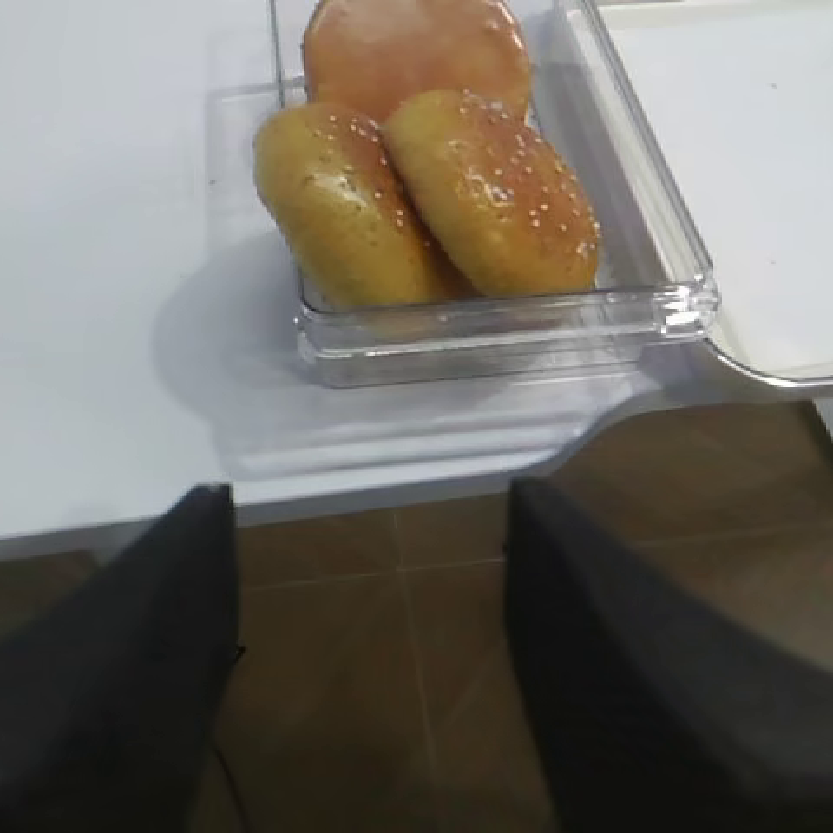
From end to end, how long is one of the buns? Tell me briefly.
That's around 7.6 cm.
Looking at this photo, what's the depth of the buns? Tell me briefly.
Maybe 25.6 cm.
